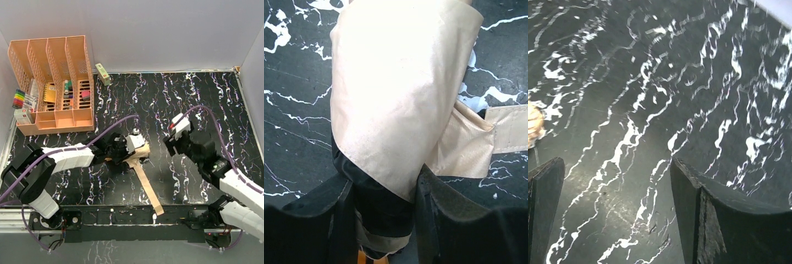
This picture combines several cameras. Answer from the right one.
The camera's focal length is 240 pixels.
1. How far is the point at <604, 44> from where the picture was taken?
Options: 34 cm | 20 cm
34 cm
2. Would you say the point at <766, 71> sits under 90 cm away from the camera?
Options: No | Yes
Yes
3. I want to know how far the point at <766, 71> is from the point at <617, 145>.
Options: 45 cm | 30 cm | 21 cm | 14 cm
30 cm
4. If I'm looking through this camera, how far away is the point at <699, 239>?
Options: 4 cm | 9 cm | 2 cm
9 cm
5. Tell me how far into the scene the point at <622, 38> sits, measured from the camera.
Options: 35 cm | 70 cm | 18 cm | 137 cm
35 cm
